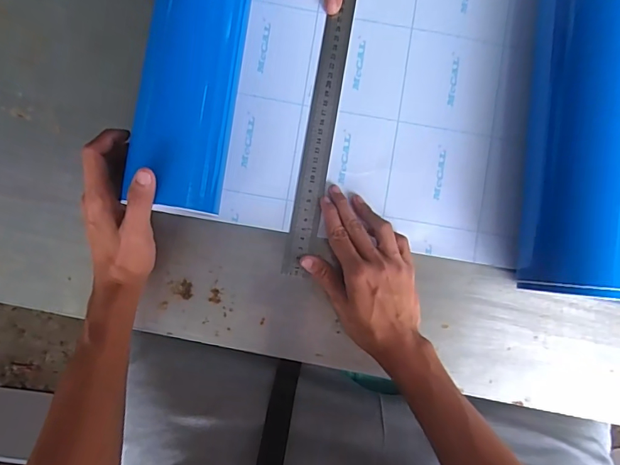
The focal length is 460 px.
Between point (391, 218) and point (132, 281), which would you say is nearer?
point (132, 281)

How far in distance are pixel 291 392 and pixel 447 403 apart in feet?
0.52

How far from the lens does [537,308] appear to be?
0.47m

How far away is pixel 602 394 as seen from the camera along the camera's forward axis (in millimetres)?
486

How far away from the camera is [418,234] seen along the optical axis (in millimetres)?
469

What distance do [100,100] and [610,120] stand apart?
0.48 meters

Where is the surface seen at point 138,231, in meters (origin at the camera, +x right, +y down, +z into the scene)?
(-0.140, -0.001, 0.370)

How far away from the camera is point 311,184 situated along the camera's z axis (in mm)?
462

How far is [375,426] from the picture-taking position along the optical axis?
1.516 feet

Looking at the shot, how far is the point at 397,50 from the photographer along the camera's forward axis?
0.47 meters

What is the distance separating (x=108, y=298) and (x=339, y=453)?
25.3 cm

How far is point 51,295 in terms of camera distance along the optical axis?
44.6cm

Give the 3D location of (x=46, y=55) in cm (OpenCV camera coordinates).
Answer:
(-25.8, -17.3, 43.9)

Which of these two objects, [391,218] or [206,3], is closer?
[206,3]

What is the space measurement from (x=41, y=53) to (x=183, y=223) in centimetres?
21.7

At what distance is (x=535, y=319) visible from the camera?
0.47m

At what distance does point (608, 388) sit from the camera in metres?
0.49

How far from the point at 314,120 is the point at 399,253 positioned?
0.523ft

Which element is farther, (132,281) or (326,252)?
(326,252)

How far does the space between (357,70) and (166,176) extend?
0.23 metres

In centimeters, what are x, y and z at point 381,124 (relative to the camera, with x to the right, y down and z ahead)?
(7.4, -11.2, 47.0)
